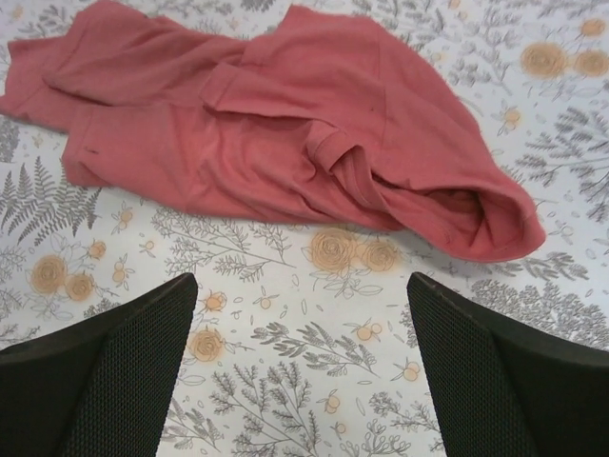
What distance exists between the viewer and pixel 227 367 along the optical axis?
0.323 metres

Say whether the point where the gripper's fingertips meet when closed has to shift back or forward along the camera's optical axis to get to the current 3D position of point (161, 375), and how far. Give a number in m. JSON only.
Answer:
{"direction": "back", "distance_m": 0.036}

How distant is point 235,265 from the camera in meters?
0.345

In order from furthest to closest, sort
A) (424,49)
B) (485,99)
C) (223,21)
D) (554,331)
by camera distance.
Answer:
(223,21) > (424,49) > (485,99) > (554,331)

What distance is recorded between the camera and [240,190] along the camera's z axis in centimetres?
33.5

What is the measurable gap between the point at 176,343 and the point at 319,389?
0.688ft

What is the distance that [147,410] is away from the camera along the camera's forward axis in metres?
0.103

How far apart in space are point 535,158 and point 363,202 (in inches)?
6.30

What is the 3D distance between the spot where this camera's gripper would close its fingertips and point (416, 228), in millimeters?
172

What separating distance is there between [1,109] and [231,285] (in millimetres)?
349

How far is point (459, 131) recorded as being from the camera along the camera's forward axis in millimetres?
311

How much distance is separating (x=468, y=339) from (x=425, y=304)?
33 millimetres

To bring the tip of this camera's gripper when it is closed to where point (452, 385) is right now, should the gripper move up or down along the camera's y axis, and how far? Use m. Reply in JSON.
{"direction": "down", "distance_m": 0.024}

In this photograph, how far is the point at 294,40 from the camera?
1.208 feet

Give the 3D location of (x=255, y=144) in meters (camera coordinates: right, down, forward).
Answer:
(-0.046, -0.082, 0.345)

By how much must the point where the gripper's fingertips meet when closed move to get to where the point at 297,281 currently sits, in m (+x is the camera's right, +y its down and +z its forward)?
(-0.005, 0.024, 0.183)

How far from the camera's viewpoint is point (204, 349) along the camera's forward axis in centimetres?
33.0

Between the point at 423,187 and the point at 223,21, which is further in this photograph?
the point at 223,21

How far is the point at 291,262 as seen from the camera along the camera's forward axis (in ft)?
1.106

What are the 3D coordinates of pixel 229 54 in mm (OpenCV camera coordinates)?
(-76, -180, 377)

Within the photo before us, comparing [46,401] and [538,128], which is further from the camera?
[538,128]

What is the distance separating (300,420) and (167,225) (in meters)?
0.217

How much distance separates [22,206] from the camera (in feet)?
1.320

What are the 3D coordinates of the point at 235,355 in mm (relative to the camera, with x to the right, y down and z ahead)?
(-60, 107, 324)

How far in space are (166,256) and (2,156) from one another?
0.251 metres

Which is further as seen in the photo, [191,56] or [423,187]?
[191,56]

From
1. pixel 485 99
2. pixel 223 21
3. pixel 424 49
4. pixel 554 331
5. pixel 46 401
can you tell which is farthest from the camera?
pixel 223 21
